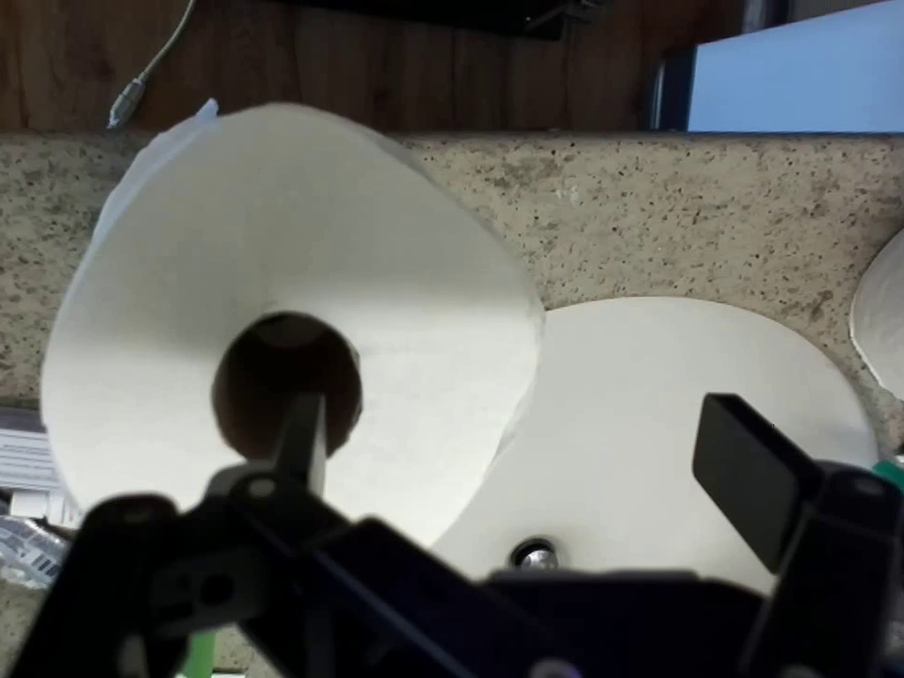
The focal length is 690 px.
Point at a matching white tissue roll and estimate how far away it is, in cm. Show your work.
Location: (274, 217)
Opposite edges: (67, 293), (539, 344)
Span in pixels = √((539 - 67)² + (344 - 293)²) = 475 px
True span ≈ 11.8 cm
Distance from the camera = focal length × true span / span in pixels = 690 × 11.8 / 475 = 17.1 cm
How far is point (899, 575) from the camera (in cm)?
8.9
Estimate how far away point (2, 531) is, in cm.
40.1
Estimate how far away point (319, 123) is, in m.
0.159
